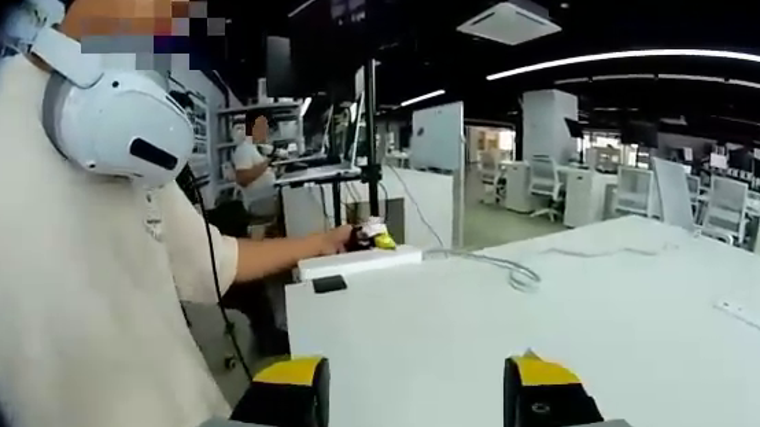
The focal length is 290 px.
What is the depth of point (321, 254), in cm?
62.0
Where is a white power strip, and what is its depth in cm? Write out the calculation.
Location: (345, 265)
Edges: (297, 272), (422, 252)
Span in pixels = sqrt((422 - 297)^2 + (272 - 252)^2) = 127 px
Real span ≈ 22.7 cm
Depth = focal length * real span / span in pixels = 290 * 22.7 / 127 = 51.8 cm
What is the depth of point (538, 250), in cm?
57.3
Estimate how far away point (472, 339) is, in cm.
30.3
